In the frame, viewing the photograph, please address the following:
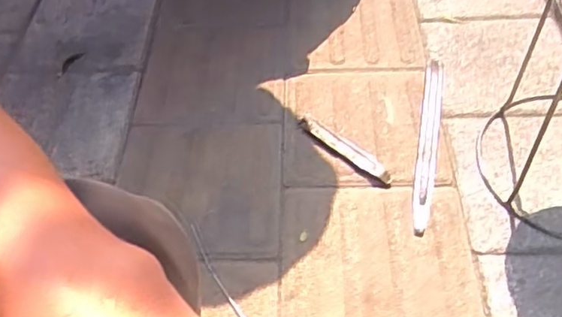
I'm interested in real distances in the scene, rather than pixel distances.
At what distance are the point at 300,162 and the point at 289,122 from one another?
0.270 ft

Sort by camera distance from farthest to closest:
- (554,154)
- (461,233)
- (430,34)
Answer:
(430,34)
(554,154)
(461,233)

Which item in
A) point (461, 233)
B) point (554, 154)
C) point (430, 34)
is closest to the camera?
point (461, 233)

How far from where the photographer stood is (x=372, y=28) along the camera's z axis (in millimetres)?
1012

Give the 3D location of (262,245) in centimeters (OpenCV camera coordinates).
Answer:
(-2.5, 11.7, 74.7)

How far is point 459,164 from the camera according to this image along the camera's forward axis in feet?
2.642

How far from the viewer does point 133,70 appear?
3.174 ft

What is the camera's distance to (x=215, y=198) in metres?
0.802

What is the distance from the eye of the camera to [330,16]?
3.405 ft

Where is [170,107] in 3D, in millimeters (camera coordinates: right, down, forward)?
(-181, -84, 909)

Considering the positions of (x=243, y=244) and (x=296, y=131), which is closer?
(x=243, y=244)

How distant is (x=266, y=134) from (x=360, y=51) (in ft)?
0.818

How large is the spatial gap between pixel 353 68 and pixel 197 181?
340 mm

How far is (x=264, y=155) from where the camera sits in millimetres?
830

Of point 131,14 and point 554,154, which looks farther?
point 131,14

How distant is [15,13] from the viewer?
3.557 feet

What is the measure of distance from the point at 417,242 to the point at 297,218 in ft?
0.538

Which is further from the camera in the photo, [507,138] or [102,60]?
[102,60]

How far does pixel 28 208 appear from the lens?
219 millimetres

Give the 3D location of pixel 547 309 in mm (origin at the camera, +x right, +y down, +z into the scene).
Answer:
(318, 180, 659)

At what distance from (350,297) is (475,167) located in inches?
10.82

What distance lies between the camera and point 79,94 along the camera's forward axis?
0.948m

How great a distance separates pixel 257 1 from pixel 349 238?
0.553 metres
